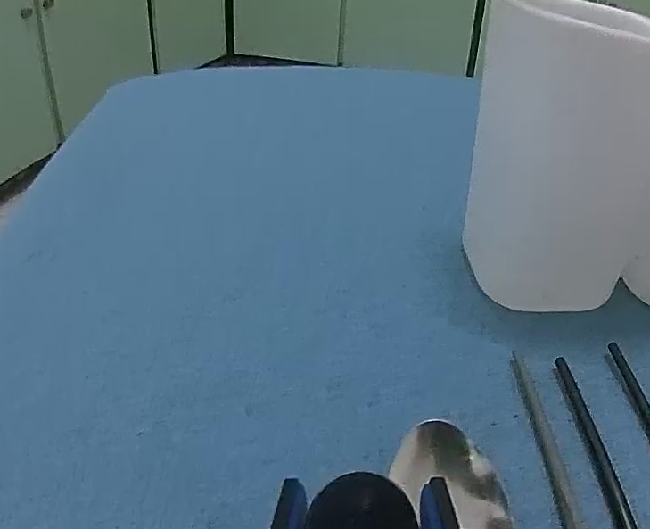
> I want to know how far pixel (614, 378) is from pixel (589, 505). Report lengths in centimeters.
Somewhere around 6.0 centimeters.
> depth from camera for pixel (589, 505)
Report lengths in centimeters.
Close to 14.6 centimeters.
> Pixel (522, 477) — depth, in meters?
Maybe 0.155 meters.
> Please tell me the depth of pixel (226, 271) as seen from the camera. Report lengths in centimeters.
Close to 23.1 centimeters.
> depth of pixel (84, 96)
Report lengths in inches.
It's about 56.7 inches away.
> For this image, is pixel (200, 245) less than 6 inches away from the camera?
no
